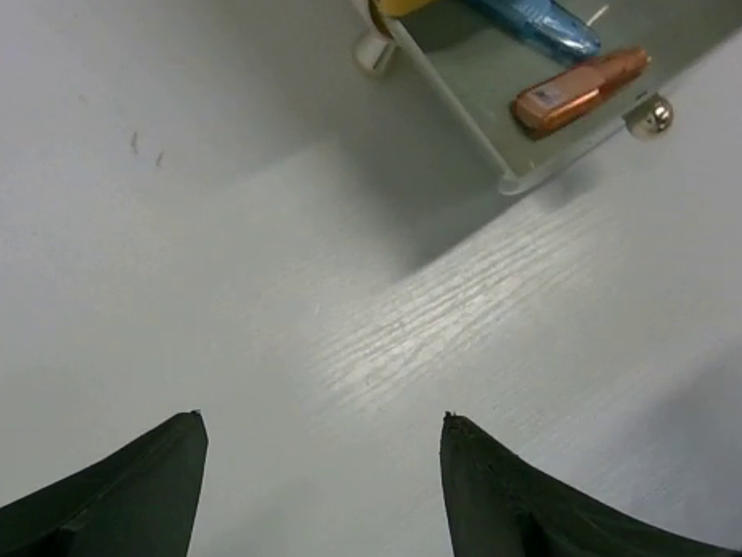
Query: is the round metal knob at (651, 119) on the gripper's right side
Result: Yes.
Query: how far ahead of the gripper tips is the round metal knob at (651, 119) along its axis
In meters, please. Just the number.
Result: 0.211
